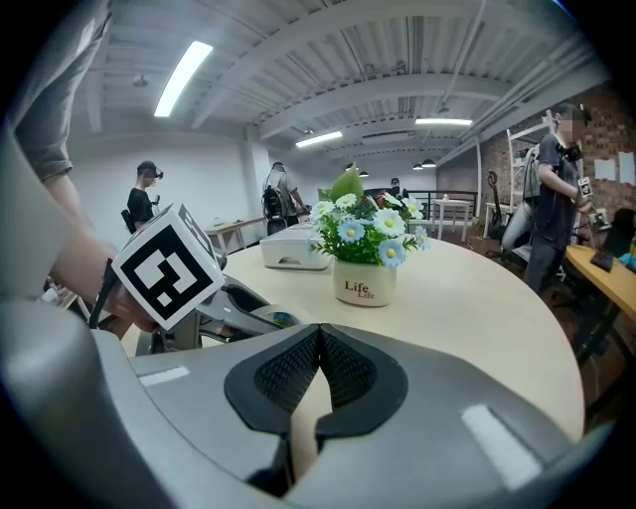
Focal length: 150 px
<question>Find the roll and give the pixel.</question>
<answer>[268, 319]</answer>
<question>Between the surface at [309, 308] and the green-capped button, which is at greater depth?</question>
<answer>This photo doesn't show any green-capped button.</answer>
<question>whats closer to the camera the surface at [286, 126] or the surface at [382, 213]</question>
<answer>It's the surface at [382, 213].</answer>
